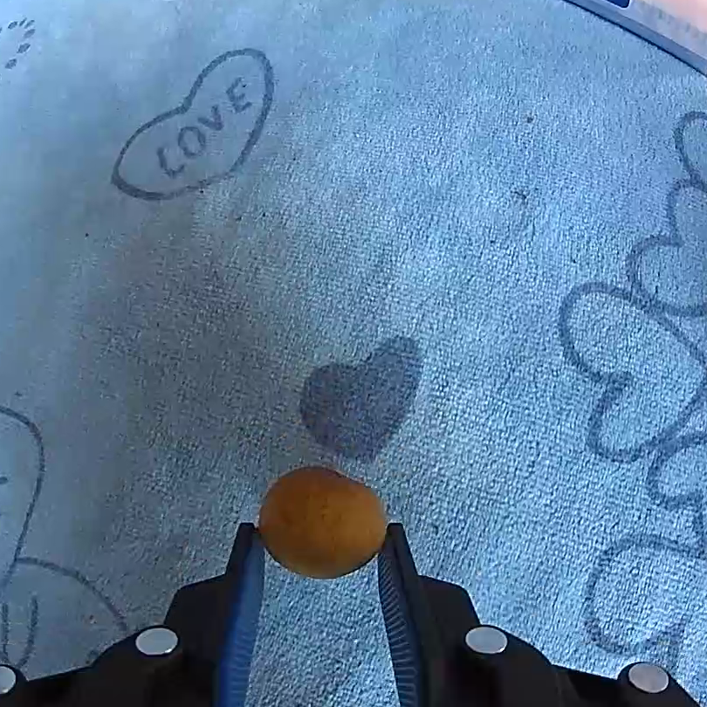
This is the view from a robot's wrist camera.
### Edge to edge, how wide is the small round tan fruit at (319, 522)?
I'd put it at 0.026 metres.

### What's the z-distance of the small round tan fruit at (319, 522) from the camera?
Around 0.104 metres.

